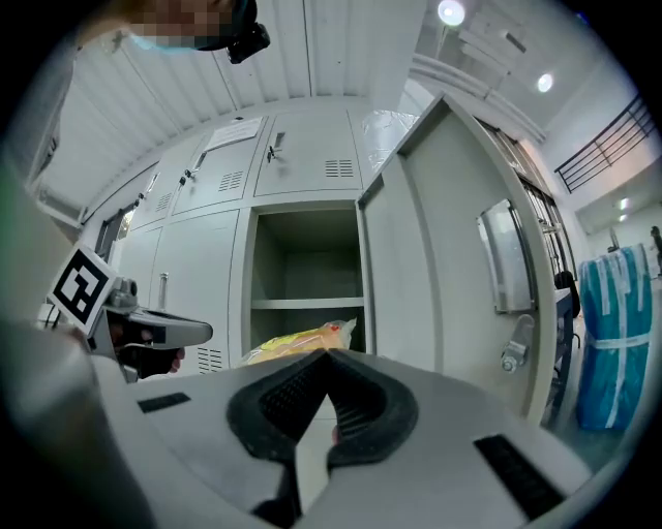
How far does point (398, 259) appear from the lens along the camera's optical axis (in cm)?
20.6

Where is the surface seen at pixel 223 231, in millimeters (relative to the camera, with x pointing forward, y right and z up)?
(309, -241, 82)

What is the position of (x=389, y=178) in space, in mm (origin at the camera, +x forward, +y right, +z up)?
(214, 91, 139)

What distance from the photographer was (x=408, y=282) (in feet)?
0.599

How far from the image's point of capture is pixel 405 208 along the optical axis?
18.5cm

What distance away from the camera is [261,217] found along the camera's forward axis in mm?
371

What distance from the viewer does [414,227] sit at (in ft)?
0.567

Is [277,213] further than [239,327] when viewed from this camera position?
Yes

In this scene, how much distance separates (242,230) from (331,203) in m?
0.204

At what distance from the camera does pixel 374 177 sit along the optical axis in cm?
25.0

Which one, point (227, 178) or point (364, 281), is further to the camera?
point (227, 178)

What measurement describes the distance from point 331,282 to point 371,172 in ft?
1.511

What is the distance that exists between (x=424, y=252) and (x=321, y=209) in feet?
0.824

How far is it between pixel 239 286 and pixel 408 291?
0.294 meters

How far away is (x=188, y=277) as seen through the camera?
286 millimetres

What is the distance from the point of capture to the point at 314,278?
2.235 ft

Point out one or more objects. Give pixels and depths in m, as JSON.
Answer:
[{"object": "packet", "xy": [301, 340], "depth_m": 0.123}]

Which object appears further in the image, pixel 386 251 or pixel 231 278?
pixel 231 278
